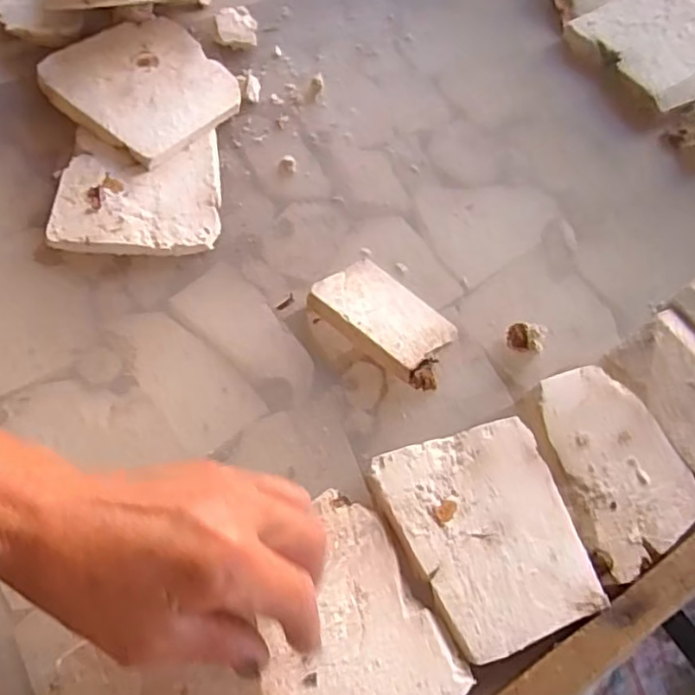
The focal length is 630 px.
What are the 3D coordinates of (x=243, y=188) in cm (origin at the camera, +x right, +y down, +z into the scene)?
(-7.5, -11.5, 45.4)

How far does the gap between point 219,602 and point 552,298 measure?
1.045 feet

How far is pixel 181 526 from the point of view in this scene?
0.229 meters

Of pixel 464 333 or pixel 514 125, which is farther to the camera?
pixel 514 125

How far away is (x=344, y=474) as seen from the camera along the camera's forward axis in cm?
38.5

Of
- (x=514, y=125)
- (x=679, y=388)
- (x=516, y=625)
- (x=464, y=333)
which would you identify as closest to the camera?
(x=516, y=625)

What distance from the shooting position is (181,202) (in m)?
0.393

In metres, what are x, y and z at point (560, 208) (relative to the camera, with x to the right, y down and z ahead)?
(0.163, -0.106, 0.480)

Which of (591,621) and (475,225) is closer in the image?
(591,621)

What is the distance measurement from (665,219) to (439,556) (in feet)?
0.976

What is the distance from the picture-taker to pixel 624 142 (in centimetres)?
47.1

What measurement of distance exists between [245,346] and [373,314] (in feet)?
0.312

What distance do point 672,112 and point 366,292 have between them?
0.279 meters

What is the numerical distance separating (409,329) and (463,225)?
141mm

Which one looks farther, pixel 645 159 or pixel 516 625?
pixel 645 159

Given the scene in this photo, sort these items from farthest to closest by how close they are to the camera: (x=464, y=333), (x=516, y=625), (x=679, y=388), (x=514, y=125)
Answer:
(x=514, y=125)
(x=464, y=333)
(x=679, y=388)
(x=516, y=625)

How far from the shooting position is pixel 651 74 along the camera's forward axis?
0.463 metres

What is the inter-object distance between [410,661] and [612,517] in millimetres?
128

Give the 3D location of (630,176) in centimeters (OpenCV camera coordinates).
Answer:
(21.0, -12.7, 46.5)

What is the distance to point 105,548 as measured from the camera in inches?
8.73

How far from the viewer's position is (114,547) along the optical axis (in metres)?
0.222

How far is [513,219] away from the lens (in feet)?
1.562

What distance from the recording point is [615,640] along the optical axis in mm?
309
